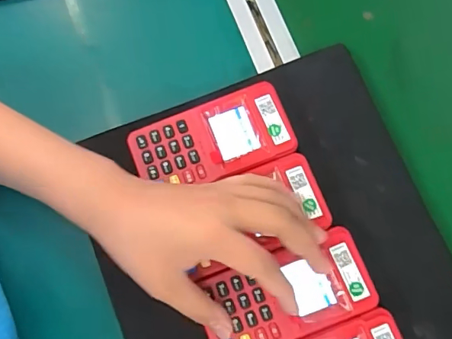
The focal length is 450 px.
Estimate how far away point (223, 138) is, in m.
0.343
